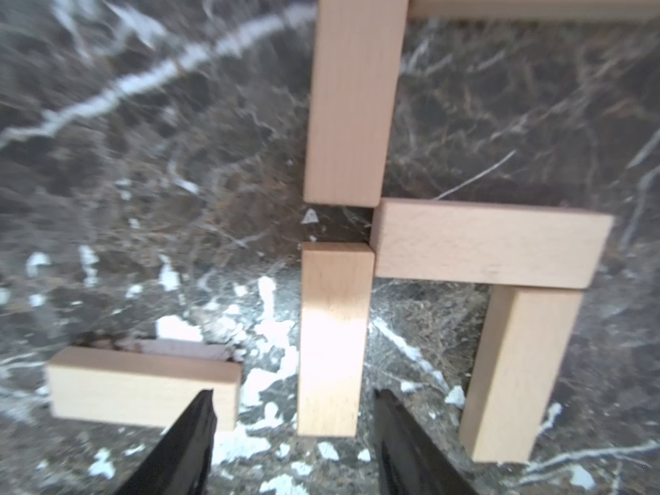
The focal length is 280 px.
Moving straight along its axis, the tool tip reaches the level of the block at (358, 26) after 4.8 centimeters.
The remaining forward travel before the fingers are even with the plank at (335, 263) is 3.7 centimeters.
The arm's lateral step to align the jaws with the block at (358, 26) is 2.0 centimeters right.
